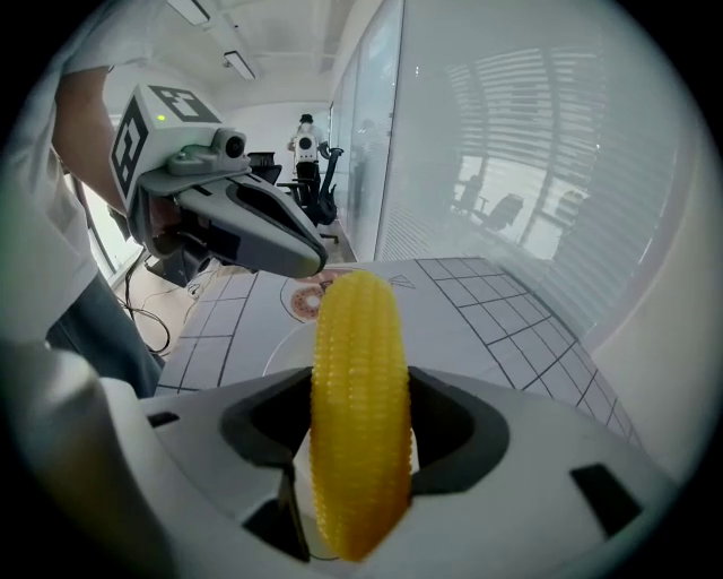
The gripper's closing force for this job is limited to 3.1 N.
please estimate depth for the point at (436, 217) -> 57.8 centimetres
I'd like to know the distance between the point at (471, 266) and the corn cob near (358, 418). -> 38.2 centimetres
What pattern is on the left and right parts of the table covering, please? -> A grid of dark lines.
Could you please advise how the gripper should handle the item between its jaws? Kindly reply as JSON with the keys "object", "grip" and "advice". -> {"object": "corn cob", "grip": "gentle but firm, on opposite sides", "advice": "Avoid squeezing hard enough to crush the kernels, and lower it slowly before letting go."}
Farther one, the point at (329, 188) or the point at (368, 137)? -> the point at (329, 188)
What's the distance from my viewpoint to the corn cob near (358, 418)? -> 5.9 centimetres
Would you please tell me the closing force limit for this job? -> The closing force limit is 3.1 N.
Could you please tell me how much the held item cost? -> Sorry, the photo can't show that.
